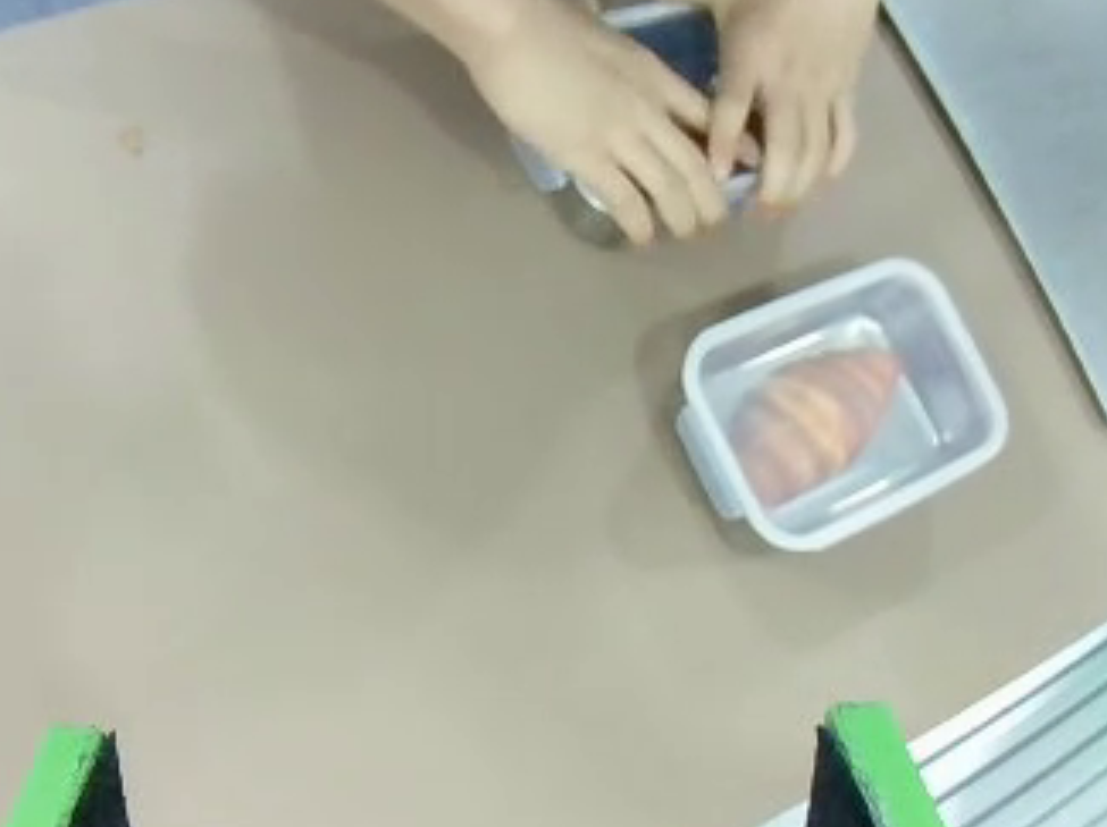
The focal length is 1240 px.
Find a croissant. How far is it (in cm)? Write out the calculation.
Location: (805, 423)
Edges: (792, 366), (847, 465)
Size in the image = √((847 - 792)² + (465 - 366)²) = 113 px
Real size ≈ 6.5 cm
Depth = focal length × real size / size in the image = 1240 × 6.5 / 113 = 71.3 cm
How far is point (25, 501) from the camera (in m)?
0.617
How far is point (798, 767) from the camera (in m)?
0.660
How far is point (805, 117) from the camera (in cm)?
68.2
